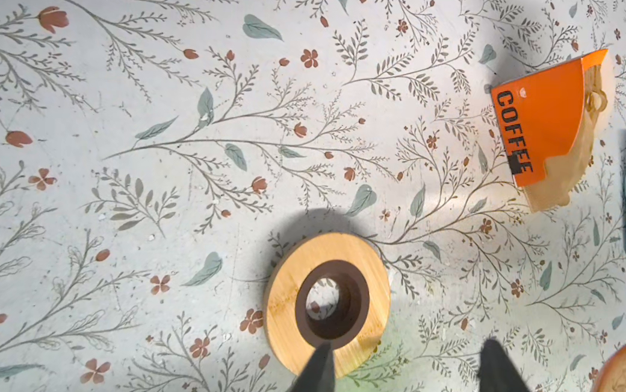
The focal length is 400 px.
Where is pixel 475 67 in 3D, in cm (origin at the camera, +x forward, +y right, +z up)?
(41.7, 18.1, 13.3)

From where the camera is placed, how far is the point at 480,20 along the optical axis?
16.59 inches

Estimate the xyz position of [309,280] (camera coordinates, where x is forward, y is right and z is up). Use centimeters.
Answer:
(32.2, 0.1, -5.7)

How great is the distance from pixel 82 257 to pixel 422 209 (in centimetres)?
26.1

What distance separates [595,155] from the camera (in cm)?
48.3

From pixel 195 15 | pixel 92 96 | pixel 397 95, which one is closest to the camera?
pixel 92 96

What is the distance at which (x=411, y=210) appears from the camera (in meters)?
0.383

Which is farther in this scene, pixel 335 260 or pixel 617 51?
pixel 617 51

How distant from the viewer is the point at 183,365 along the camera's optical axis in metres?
0.320

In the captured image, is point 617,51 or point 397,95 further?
point 617,51

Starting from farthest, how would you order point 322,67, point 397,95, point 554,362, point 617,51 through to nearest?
1. point 617,51
2. point 554,362
3. point 397,95
4. point 322,67

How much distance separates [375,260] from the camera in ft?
1.115

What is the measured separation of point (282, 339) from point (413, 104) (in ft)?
0.737

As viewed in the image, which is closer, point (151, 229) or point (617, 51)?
point (151, 229)

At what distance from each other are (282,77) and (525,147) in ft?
0.864

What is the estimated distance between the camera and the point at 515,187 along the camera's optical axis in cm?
43.1

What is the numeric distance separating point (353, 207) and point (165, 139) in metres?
0.153

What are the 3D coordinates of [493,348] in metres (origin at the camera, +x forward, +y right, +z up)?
(0.090, 0.041, -0.032)

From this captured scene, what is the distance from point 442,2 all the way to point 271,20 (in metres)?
0.193

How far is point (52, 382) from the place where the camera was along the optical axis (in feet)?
0.975

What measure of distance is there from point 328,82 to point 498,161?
0.212 metres

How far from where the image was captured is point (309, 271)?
1.057 ft

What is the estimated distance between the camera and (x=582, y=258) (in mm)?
465
